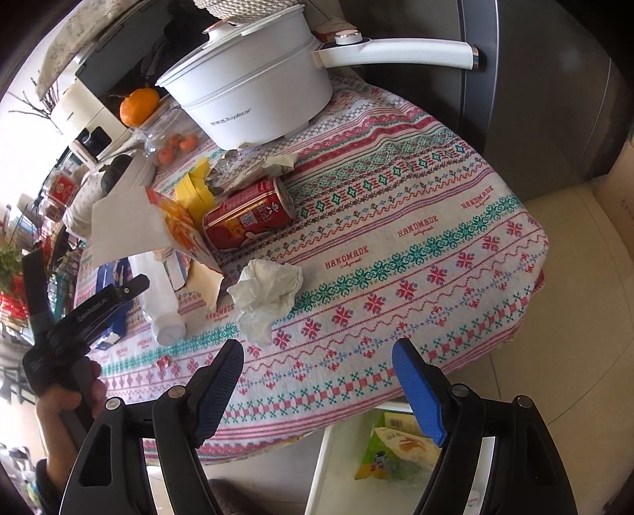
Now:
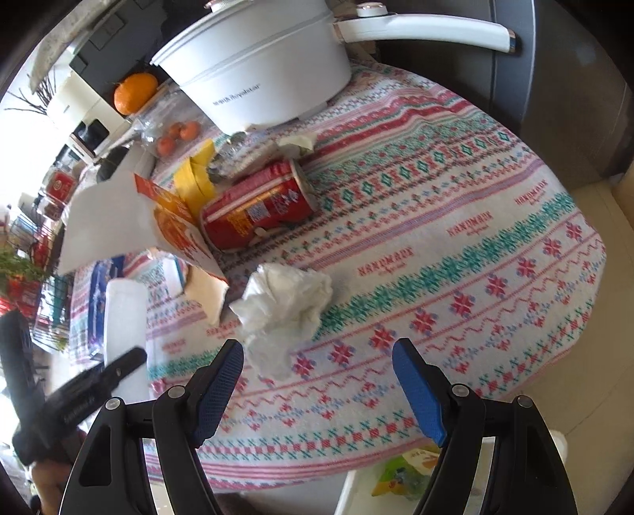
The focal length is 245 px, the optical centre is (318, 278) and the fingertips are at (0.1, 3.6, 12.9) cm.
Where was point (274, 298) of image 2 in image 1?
[259, 283]
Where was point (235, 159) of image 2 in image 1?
[229, 172]
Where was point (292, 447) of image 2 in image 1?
[272, 406]
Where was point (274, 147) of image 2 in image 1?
[261, 168]
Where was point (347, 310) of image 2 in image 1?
[315, 295]
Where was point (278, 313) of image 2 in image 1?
[262, 295]
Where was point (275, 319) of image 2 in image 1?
[259, 300]
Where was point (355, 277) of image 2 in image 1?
[322, 270]
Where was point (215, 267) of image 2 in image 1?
[213, 263]
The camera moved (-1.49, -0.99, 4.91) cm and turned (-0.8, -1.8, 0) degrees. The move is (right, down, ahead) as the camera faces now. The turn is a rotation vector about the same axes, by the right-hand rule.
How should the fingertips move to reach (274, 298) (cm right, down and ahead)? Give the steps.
In image 1: (259, 283)
Lens distortion: small
With the camera's turn undone = (259, 283) rotated by (0.8, 1.8, 0) degrees = (267, 280)
Shift in y = 280 − 298 = -18 px
Pixels from centre = 280 − 278 = 2 px
Depth = (focal length × move down − pixels from centre × move ahead) / shift = (245 × (-0.99) − 2 × 4.91) / (-18) = (-242.55 − 9.82) / (-18) = -252.37 / (-18) = 14.0 cm
Right of the camera = (x − centre x) × depth / focal length = (274 − 318) × 14.0 / 245 = -2.5 cm
Down from the camera = (y − centre y) × depth / focal length = (298 − 278) × 14.0 / 245 = 1.1 cm
Offset = (right, down, depth) − fingertips = (-2.5, 1.1, 14.0) − (0.1, 3.6, 12.9) = (-2.6, -2.5, 1.1) cm
Between the fingers? no
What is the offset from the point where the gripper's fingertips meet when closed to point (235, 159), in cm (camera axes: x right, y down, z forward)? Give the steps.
In image 1: (229, 172)
Lens distortion: too large to triangulate
Estimated depth ≈ 25.1 cm
Right of the camera ≈ -9.8 cm
Down from the camera ≈ -14.0 cm
Offset = (right, down, depth) − fingertips = (-9.8, -14.0, 25.1) − (0.1, 3.6, 12.9) = (-9.9, -17.6, 12.2) cm
Between the fingers? no
